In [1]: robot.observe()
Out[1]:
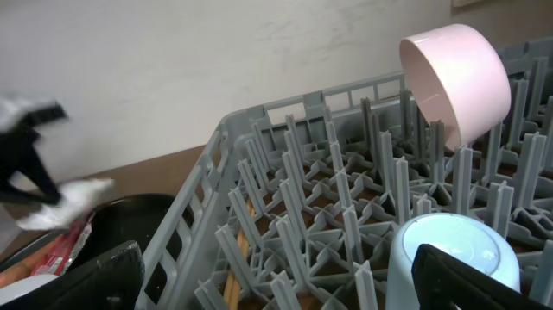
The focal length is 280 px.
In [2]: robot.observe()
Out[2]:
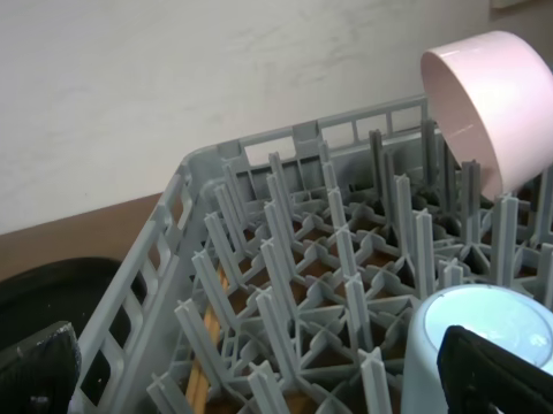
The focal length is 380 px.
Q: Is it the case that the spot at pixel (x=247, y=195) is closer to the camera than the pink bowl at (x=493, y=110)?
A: No.
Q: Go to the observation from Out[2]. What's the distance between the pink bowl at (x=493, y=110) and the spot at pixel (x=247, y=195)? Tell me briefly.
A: approx 30.8 cm
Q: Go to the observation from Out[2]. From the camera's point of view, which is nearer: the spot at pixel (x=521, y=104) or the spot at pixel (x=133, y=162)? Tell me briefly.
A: The spot at pixel (x=521, y=104) is closest.
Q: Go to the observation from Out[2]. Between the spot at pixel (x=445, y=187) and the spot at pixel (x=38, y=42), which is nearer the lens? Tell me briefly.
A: The spot at pixel (x=445, y=187), it seems.
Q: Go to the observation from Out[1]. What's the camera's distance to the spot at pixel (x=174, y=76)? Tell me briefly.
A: Estimated at 58.4 cm.
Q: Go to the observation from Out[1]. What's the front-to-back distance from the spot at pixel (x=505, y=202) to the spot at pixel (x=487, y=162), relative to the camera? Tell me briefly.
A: Approximately 10.9 cm.
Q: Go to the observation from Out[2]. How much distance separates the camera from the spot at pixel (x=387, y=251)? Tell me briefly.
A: Somewhere near 35.2 cm.
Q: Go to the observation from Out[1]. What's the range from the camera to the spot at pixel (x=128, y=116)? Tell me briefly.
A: Roughly 62.5 cm from the viewpoint.
